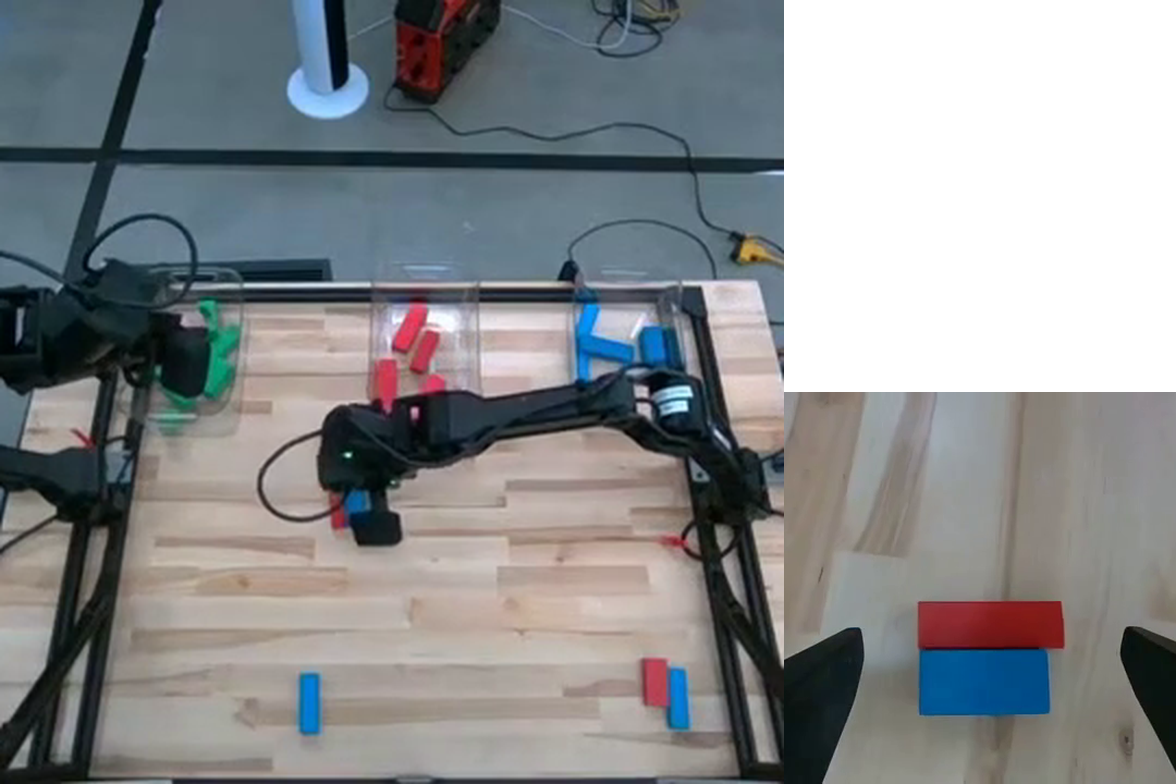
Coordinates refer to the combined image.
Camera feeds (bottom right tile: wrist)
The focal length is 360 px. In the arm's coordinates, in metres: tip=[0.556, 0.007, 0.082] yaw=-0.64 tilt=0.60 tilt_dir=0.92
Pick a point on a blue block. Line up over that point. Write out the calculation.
Blue block: pixel (983, 681)
Going straight down, the gripper lands at: (989, 654)
Offset right in the image ≈ -0.002 m
Offset up in the image ≈ -0.012 m
Image right, in the arm's axes = (cos(yaw), sin(yaw)) = (cos(-0.64), sin(-0.64)) = (0.802, -0.597)
Image up, in the arm's axes = (-sin(yaw), cos(yaw)) = (0.597, 0.802)
Move = offset right * image right + offset up * image up = -0.002 * (0.802, -0.597) + (-0.012) * (0.597, 0.802) = (-0.009, -0.008) m
Goal = tip + move = (0.556, 0.007) + (-0.009, -0.008) = (0.547, -0.001) m
Length of the move = sqrt((-0.009)^2 + (-0.008)^2) = 0.012 m
Lined up before the move (within 0.02 m)? 0.012 < 0.02, so yes
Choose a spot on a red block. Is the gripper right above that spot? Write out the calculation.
Red block: pixel (991, 623)
Going straight down, the gripper lands at: (989, 654)
Offset right in the image ≈ 0.002 m
Offset up in the image ≈ 0.015 m
Image right, in the arm's axes = (cos(yaw), sin(yaw)) = (cos(-0.64), sin(-0.64)) = (0.802, -0.597)
Image up, in the arm's axes = (-sin(yaw), cos(yaw)) = (0.597, 0.802)
Move = offset right * image right + offset up * image up = 0.002 * (0.802, -0.597) + 0.015 * (0.597, 0.802) = (0.011, 0.011) m
Goal = tip + move = (0.556, 0.007) + (0.011, 0.011) = (0.567, 0.018) m
Length of the move = sqrt(0.011^2 + 0.011^2) = 0.016 m
Lined up (within 0.02 m)? 0.016 < 0.02, so yes
